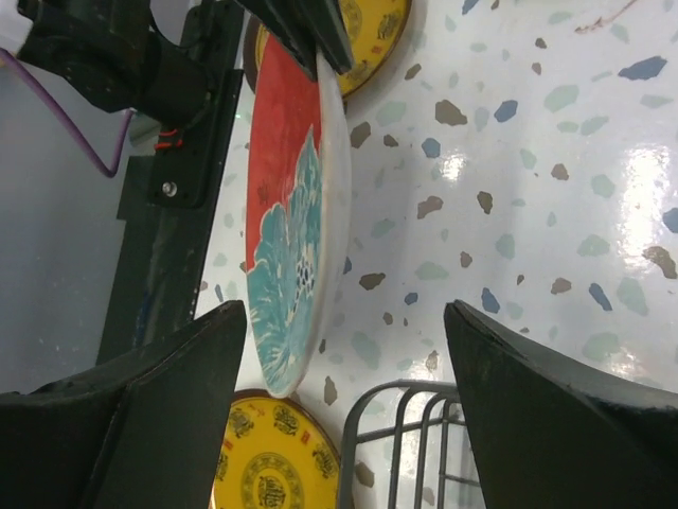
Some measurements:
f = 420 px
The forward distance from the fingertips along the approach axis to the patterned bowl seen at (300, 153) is 97 mm.
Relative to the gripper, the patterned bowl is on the left.
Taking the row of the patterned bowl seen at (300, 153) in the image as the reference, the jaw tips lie below it.
